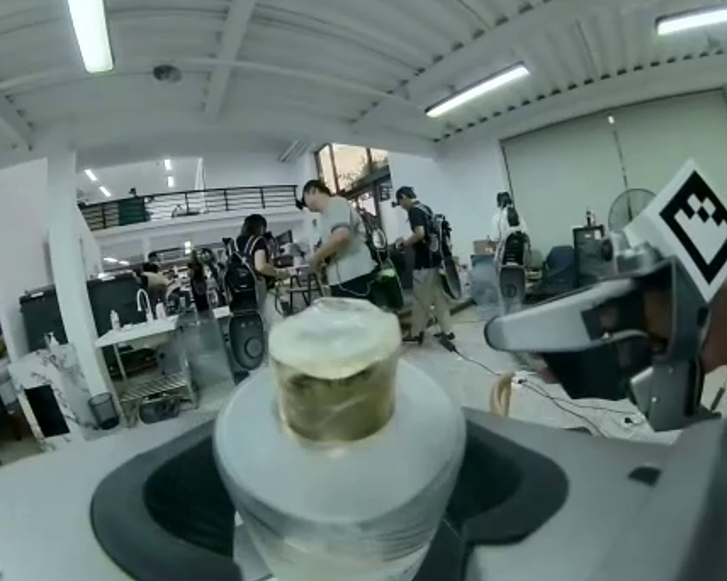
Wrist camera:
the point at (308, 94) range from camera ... 224 cm
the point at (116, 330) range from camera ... 169 cm
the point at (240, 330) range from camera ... 182 cm
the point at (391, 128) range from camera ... 342 cm
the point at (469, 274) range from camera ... 391 cm
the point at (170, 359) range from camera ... 203 cm
